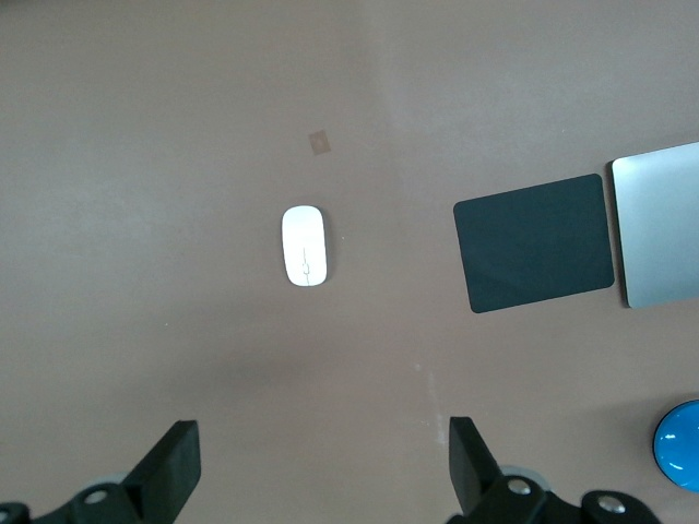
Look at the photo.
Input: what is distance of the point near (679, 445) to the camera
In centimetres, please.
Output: 60.9
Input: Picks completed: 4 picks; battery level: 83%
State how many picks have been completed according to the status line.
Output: 4 picks
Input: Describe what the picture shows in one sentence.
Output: A white computer mouse, a dark rectangular pad, a flat silver item and a shiny blue round object lie on a brownish surface, with two black gripper fingers at the bottom.
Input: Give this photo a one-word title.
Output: Workspace
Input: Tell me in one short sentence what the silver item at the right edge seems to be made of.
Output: It seems to be made of metal.
